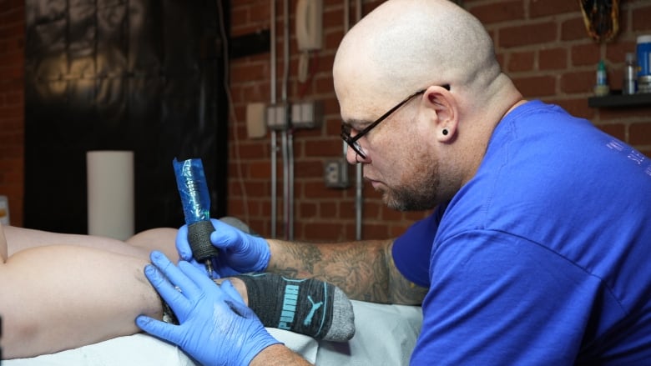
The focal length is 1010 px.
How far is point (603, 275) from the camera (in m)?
0.987
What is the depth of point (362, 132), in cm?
116.2
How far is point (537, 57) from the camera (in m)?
1.822
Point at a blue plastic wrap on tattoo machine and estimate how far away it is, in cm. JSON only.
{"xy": [196, 208], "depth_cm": 120.7}
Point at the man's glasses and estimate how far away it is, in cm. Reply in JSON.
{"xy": [373, 125], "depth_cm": 114.8}
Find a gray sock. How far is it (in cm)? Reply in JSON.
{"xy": [300, 306], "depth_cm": 116.0}
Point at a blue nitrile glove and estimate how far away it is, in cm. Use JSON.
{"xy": [229, 250], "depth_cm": 129.7}
